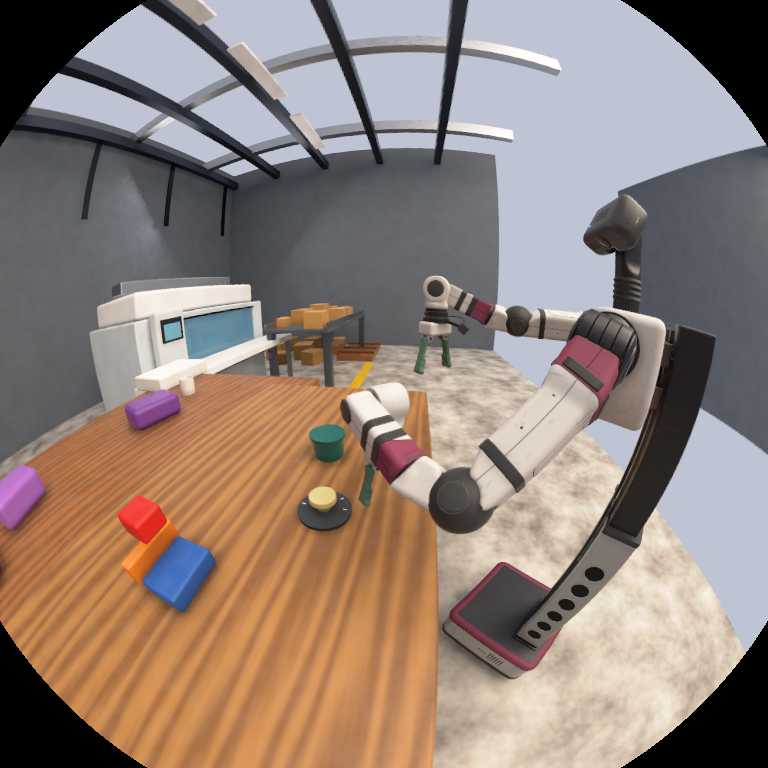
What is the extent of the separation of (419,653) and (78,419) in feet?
16.94

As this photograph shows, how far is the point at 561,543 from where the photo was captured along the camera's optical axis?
1.20m

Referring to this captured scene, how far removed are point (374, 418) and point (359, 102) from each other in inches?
202.50

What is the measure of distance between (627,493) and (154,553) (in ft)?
3.14

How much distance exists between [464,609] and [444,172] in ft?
24.54

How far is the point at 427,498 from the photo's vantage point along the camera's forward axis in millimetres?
306

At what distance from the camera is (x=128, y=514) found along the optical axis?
0.860ft

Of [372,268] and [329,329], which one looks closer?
[329,329]

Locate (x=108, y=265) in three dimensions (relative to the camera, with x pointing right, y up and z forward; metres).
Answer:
(-4.854, 2.088, 2.673)

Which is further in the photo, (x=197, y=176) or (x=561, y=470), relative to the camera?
(x=197, y=176)

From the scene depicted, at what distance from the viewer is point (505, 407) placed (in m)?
3.14

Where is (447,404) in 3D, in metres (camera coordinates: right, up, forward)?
(0.772, -0.249, 3.240)

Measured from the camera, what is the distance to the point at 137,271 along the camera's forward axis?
3399mm

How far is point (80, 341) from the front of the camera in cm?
237.8

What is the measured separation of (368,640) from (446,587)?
1.01 m

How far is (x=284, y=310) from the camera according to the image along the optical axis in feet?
21.92

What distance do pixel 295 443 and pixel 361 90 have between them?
4.94 metres

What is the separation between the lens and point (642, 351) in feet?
0.95

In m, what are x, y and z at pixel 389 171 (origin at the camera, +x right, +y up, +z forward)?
(0.134, 5.184, 5.227)

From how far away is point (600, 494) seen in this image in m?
1.51

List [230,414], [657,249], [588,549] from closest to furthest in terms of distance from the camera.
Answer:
[588,549] → [230,414] → [657,249]

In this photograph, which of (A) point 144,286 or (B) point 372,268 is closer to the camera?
(A) point 144,286

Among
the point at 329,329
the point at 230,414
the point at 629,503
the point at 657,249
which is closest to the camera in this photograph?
the point at 629,503
